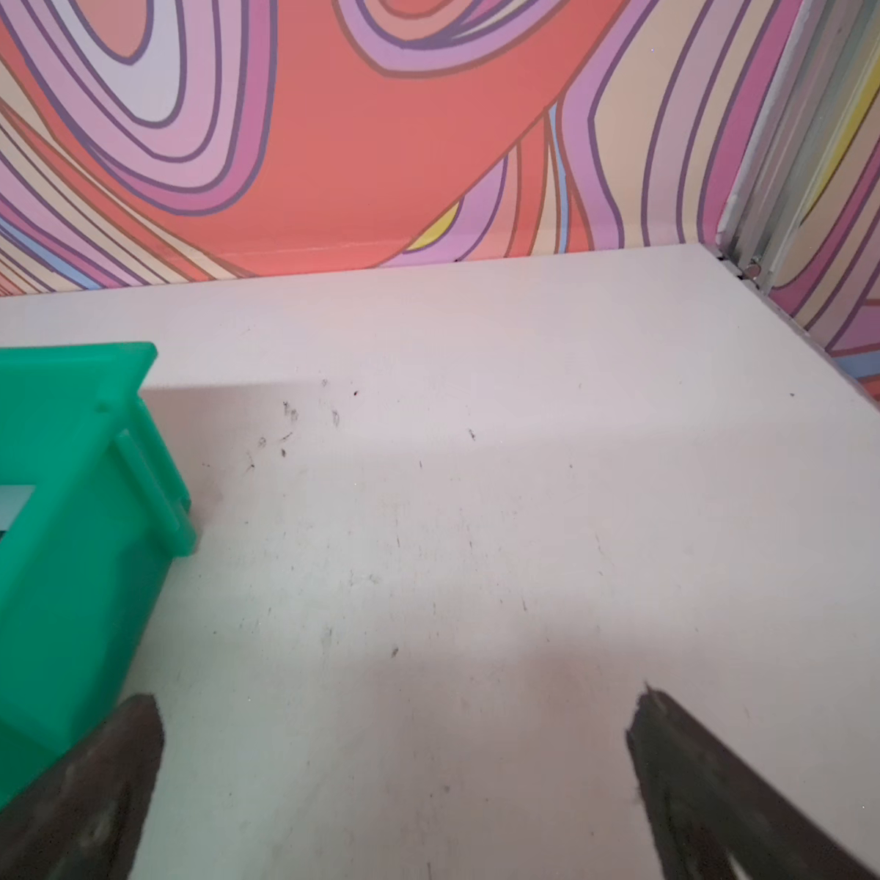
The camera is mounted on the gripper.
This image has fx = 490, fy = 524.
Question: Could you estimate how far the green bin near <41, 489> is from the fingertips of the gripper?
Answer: 11.9 cm

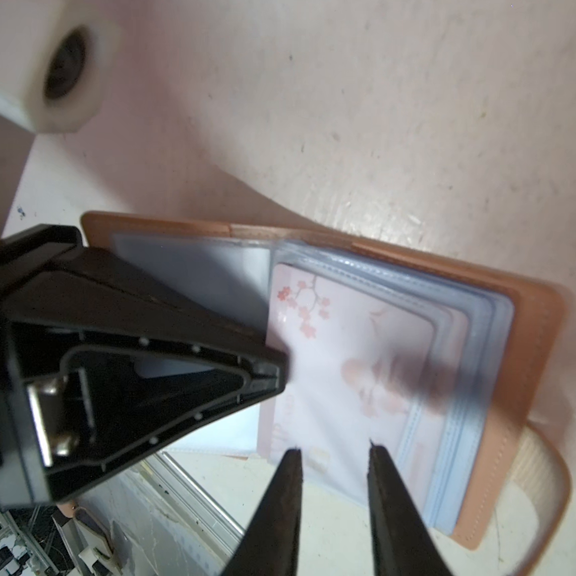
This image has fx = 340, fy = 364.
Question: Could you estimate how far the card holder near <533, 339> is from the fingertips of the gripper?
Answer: 6.2 cm

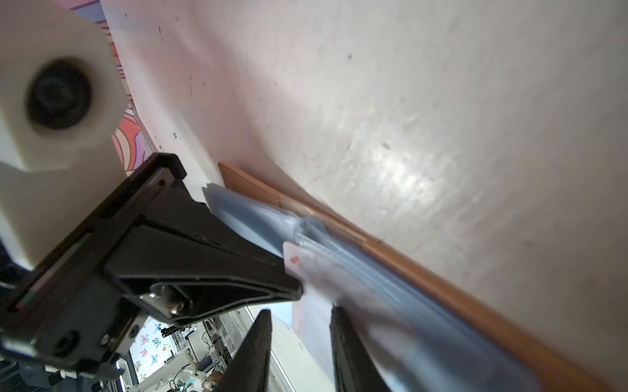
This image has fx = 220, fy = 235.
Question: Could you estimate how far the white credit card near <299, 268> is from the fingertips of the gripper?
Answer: 2.1 cm

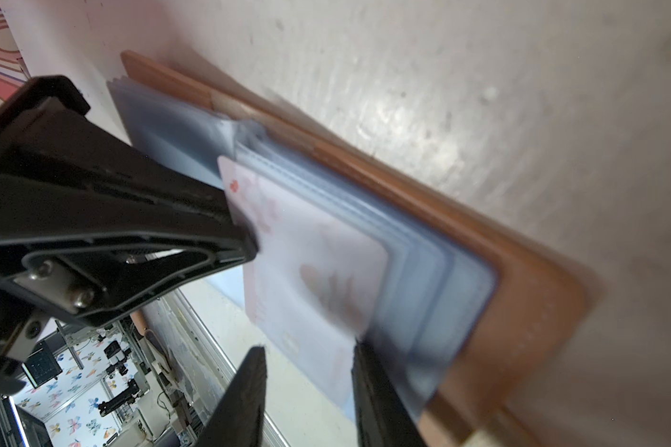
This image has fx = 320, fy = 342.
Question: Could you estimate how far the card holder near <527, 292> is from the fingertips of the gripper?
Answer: 6.2 cm

